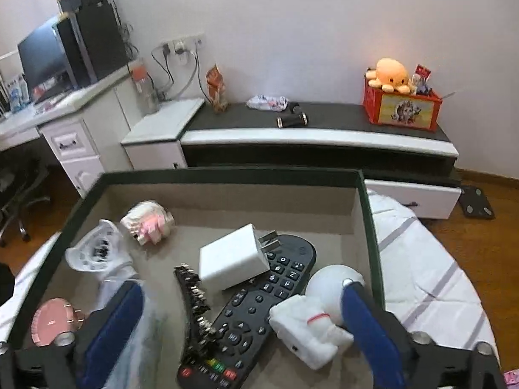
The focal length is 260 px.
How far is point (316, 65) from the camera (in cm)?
102.7
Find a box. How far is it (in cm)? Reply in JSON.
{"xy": [397, 110], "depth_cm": 87.9}
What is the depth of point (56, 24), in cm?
68.7
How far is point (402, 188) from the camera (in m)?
0.917
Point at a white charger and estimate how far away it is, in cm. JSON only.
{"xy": [232, 259], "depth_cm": 19.1}
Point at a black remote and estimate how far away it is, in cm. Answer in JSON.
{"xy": [211, 382], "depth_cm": 15.1}
